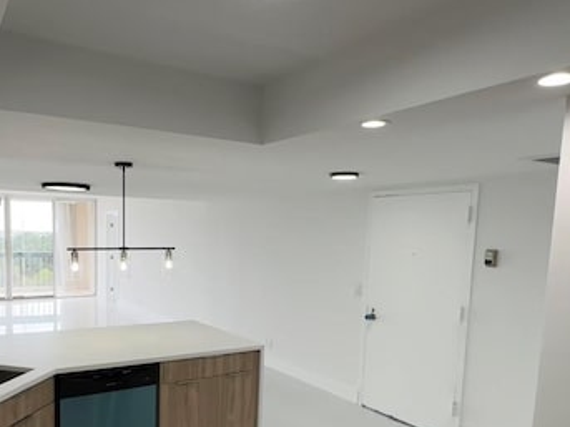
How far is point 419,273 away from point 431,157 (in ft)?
5.67

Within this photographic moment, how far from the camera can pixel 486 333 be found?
13.2ft

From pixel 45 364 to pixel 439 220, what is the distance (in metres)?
3.35

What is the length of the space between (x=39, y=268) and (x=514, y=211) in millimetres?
9851

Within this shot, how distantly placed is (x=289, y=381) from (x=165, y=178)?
2829 mm

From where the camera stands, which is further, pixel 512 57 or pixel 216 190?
pixel 216 190

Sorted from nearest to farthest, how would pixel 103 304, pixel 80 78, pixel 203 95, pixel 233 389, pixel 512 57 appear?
1. pixel 512 57
2. pixel 80 78
3. pixel 203 95
4. pixel 233 389
5. pixel 103 304

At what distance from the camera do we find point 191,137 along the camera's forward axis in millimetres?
2355

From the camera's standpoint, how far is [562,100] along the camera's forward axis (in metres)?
1.91

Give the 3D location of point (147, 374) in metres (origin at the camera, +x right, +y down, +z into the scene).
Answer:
(-0.85, 0.99, 2.79)

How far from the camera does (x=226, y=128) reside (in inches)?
95.4

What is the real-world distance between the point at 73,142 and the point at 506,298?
3276mm

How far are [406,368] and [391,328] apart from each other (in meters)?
0.39

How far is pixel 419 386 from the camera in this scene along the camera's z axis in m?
4.39

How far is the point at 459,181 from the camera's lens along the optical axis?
4278 mm

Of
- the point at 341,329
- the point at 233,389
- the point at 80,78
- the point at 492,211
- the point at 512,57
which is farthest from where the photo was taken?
the point at 341,329

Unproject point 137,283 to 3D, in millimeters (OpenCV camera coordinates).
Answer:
(-2976, 1393, 9299)

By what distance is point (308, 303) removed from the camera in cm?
558

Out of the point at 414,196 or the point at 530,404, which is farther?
the point at 414,196

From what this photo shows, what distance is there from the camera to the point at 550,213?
148 inches

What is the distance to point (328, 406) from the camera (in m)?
4.77

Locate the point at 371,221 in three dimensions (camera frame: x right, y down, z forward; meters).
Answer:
(0.80, 0.11, 4.95)

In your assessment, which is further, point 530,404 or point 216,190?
point 216,190
